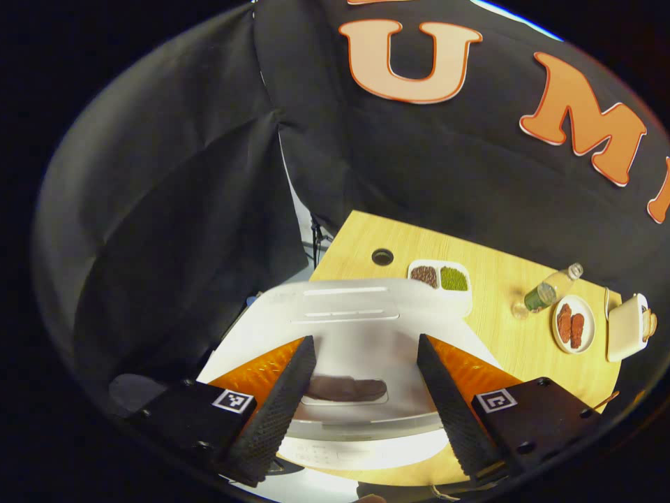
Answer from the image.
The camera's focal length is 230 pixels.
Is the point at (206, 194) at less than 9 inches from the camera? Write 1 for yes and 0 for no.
0
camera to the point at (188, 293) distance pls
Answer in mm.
557 millimeters.
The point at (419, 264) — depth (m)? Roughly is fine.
Approximately 0.54 meters.
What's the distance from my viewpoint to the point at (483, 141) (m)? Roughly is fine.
0.38 meters or so.
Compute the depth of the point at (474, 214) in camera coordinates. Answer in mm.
About 554 millimeters from the camera.
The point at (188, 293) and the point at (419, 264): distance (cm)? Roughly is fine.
~67 centimeters
